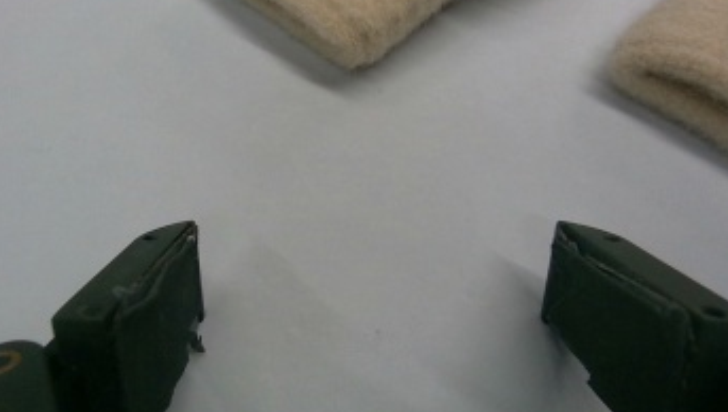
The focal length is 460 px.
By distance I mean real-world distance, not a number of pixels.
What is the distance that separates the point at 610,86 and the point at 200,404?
0.143m

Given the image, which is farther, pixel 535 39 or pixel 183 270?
pixel 535 39

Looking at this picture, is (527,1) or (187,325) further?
(527,1)

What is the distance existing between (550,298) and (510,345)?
0.58 inches

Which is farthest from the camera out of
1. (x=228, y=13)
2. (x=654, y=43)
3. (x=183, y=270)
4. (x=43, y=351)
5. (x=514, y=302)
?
(x=228, y=13)

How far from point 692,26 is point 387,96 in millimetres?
83

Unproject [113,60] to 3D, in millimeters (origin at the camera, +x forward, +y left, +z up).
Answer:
(139, 78, 45)

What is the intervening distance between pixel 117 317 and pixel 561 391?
8.6cm

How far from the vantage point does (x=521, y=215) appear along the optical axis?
0.390 ft

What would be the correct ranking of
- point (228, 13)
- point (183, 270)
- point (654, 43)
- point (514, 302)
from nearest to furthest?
point (183, 270), point (514, 302), point (654, 43), point (228, 13)

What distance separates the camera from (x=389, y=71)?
14.3cm

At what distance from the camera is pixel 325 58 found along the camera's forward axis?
14.4cm

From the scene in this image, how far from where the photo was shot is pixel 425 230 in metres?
0.115

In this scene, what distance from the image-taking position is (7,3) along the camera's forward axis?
15.2cm

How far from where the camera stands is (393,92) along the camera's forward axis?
5.45 inches

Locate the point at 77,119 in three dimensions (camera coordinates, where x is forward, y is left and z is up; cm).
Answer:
(12.6, 8.1, 2.4)

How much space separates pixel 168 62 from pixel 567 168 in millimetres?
121

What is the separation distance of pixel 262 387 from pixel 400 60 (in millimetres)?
103

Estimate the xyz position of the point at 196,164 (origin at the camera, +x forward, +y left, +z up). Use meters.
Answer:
(0.121, 0.045, 0.011)

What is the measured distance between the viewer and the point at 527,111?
13.7 centimetres

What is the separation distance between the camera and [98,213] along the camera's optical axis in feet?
0.366

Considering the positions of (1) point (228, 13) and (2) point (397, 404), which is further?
(1) point (228, 13)

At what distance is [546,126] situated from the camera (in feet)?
0.443
